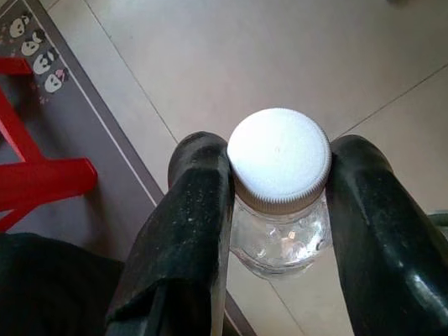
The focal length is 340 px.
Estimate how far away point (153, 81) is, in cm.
70.0
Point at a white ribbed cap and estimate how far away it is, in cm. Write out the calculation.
Location: (279, 151)
Endpoints: (269, 109), (293, 211)
Apparent size = sqrt((293 - 269)^2 + (211 - 109)^2) = 105 px
Physical size: about 2.9 cm
Distance = focal length * physical size / apparent size = 340 * 2.9 / 105 = 9.4 cm
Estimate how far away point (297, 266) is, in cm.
12.2
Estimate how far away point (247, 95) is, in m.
0.653
